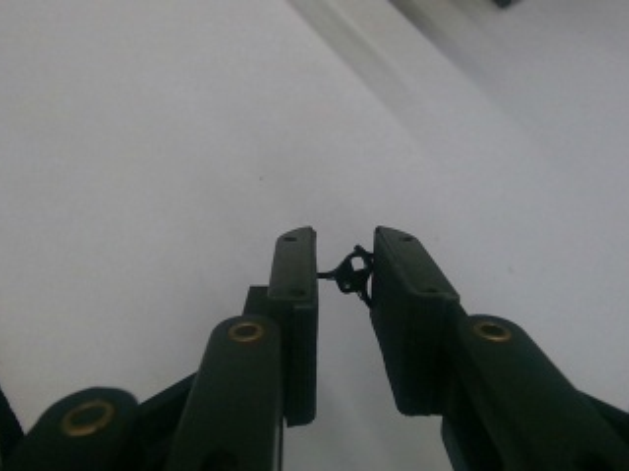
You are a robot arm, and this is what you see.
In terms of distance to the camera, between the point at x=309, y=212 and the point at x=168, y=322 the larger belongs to the point at x=309, y=212.
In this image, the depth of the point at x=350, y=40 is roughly 0.195 m.
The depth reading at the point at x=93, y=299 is 0.138 m.
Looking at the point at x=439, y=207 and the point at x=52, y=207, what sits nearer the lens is the point at x=52, y=207.
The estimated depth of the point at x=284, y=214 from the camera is 0.159 m.
